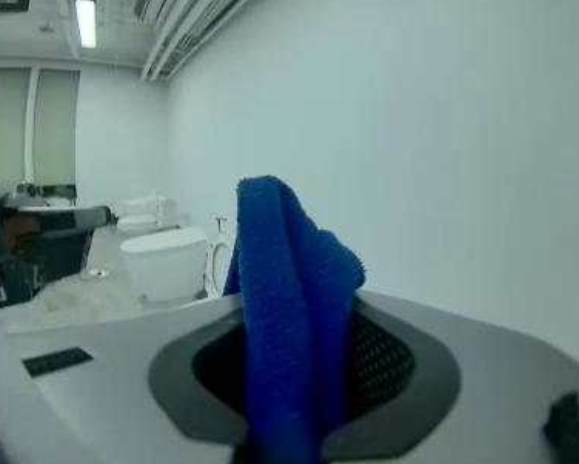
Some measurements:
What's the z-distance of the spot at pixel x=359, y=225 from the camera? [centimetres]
104 centimeters
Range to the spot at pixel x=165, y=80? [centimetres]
350 centimeters
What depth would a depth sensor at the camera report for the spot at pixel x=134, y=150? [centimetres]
356 centimeters
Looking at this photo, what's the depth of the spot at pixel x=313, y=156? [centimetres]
117 centimeters
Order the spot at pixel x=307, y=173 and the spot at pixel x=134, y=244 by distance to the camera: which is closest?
the spot at pixel x=307, y=173
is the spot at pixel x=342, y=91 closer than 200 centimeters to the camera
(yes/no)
yes
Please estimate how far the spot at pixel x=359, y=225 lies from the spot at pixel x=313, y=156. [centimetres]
44 centimeters
